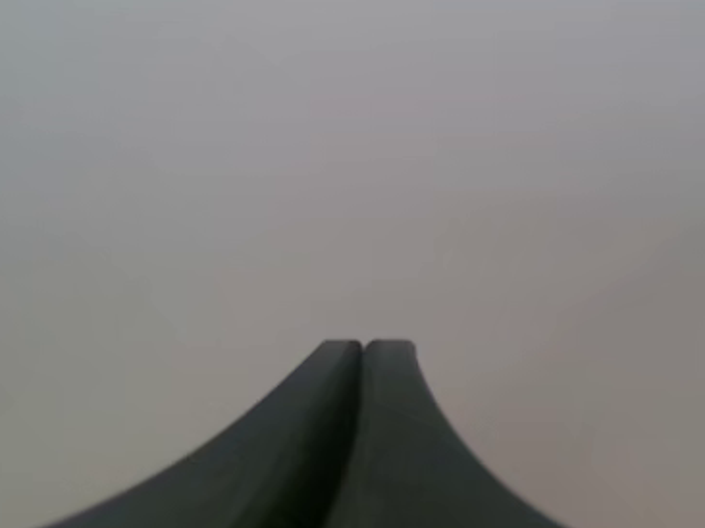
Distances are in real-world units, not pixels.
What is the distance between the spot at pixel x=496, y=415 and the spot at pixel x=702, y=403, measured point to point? Roughly 5.8 inches in a straight line.
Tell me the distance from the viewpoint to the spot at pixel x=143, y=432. I'd say 19.4 inches.
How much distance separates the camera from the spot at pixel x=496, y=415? It's roughly 19.8 inches from the lens.
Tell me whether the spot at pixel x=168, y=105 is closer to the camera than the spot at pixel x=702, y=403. yes
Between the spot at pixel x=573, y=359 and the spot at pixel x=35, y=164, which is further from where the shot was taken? The spot at pixel x=573, y=359 is farther.
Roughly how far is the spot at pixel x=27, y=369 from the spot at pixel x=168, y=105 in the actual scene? approx 7.1 inches
